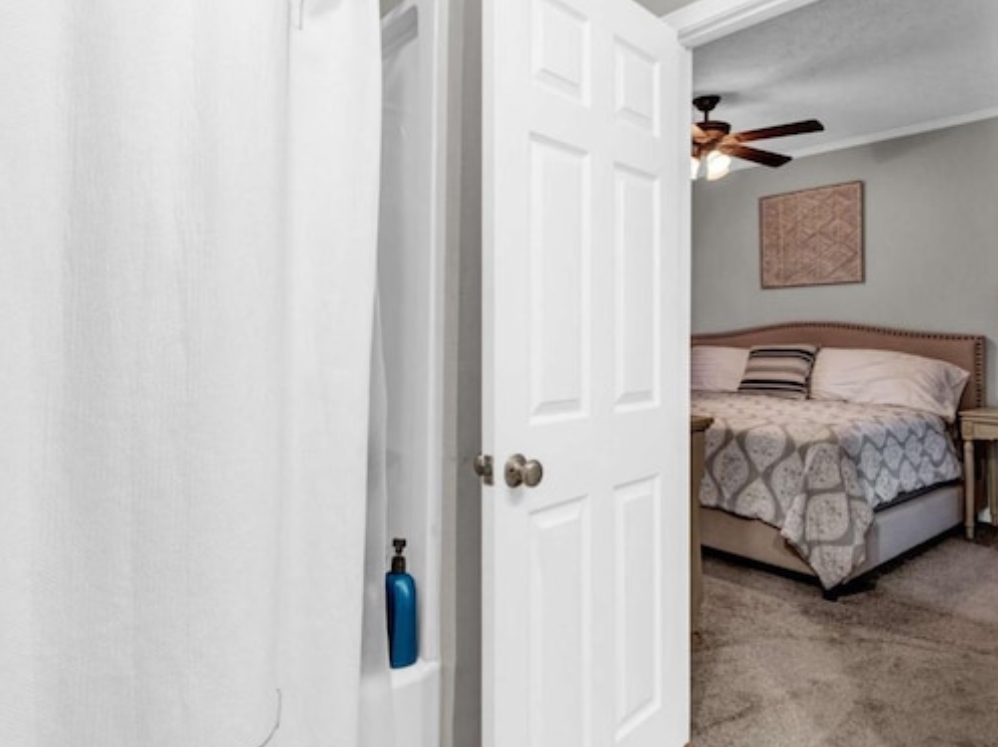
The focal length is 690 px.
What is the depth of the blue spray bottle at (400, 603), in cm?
149.7
